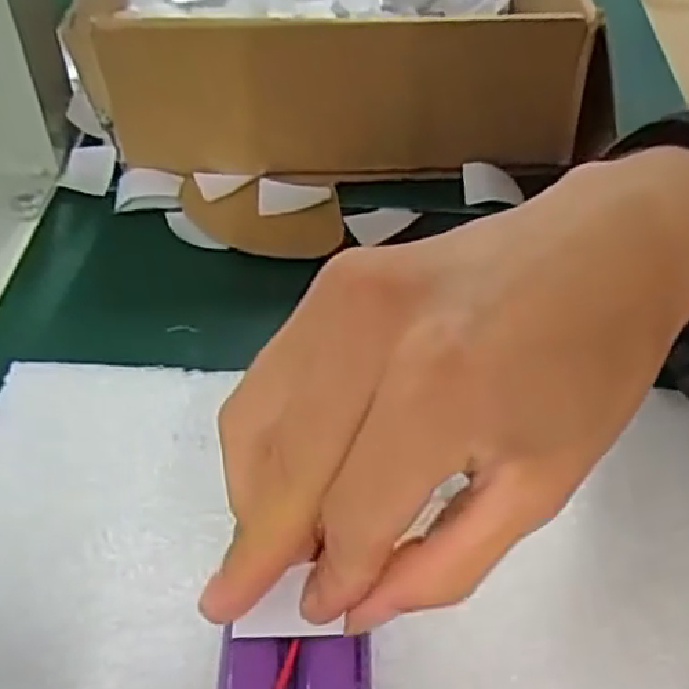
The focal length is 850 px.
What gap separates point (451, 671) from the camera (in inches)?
8.54

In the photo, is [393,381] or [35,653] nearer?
[393,381]

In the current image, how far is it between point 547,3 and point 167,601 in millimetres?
471

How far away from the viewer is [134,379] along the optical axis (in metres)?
0.291

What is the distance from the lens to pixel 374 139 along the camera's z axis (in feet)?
1.240

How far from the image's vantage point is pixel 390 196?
1.264 feet

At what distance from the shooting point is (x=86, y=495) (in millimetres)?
262

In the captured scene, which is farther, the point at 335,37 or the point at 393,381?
the point at 335,37

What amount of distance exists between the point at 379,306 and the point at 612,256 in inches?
2.42

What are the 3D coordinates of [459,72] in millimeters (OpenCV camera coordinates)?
(50, -113, 359)

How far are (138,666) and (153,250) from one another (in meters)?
0.178

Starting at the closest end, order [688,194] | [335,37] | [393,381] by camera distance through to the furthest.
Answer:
[393,381], [688,194], [335,37]

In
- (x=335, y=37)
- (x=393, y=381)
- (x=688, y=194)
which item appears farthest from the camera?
(x=335, y=37)

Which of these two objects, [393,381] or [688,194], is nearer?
[393,381]

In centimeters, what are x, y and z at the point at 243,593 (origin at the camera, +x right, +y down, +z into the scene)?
(-2.3, 5.9, 20.6)

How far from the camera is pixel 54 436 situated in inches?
10.90

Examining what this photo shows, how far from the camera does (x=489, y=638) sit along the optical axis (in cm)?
22.1

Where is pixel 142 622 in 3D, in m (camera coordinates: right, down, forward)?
(-0.051, 0.073, 0.232)

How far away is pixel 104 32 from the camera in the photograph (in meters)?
0.340

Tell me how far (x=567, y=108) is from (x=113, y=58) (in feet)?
0.609

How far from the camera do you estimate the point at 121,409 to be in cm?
28.4

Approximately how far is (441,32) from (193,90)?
10.1cm

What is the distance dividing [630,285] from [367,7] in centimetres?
33.1
